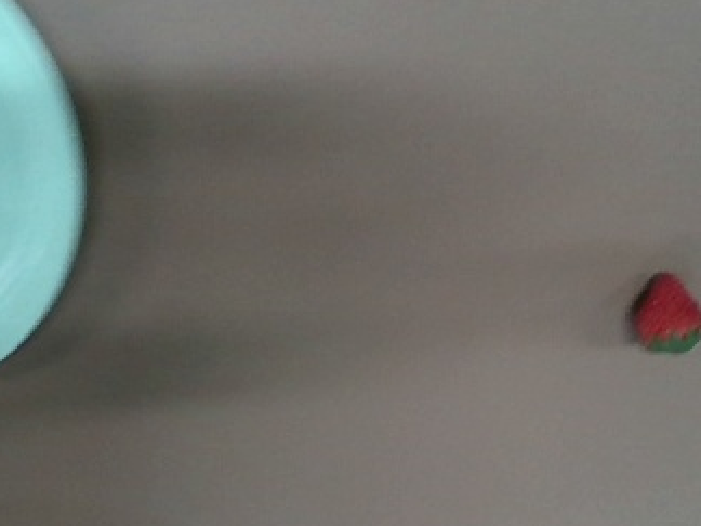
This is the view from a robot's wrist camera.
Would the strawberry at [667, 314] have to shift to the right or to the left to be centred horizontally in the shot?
left

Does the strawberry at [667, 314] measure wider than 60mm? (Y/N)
N

